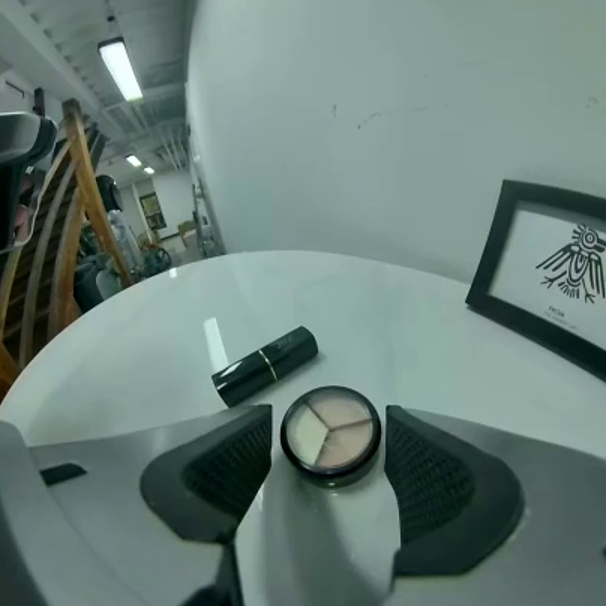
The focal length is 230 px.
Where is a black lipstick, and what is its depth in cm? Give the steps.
Location: (264, 366)
Edges: (217, 392), (314, 339)
Size in pixels = sqrt((314 - 217)^2 + (392 - 339)^2) = 111 px
True size ≈ 7.3 cm
Distance = focal length * true size / size in pixels = 230 * 7.3 / 111 = 15.1 cm
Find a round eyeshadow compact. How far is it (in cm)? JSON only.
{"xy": [332, 435], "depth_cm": 10.9}
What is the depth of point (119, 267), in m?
2.034
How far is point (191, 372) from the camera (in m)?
0.170
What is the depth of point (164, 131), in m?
2.956
